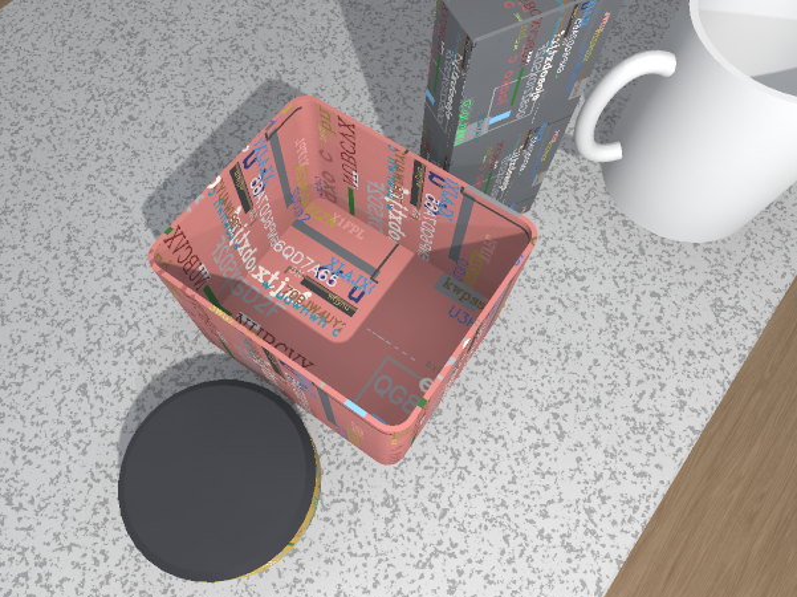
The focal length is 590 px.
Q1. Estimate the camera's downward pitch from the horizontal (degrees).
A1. 66°

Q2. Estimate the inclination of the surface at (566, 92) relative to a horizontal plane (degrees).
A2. 90°

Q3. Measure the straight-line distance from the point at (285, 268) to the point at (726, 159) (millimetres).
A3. 220 mm

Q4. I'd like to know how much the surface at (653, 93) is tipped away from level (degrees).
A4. 89°

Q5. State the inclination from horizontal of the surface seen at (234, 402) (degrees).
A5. 0°

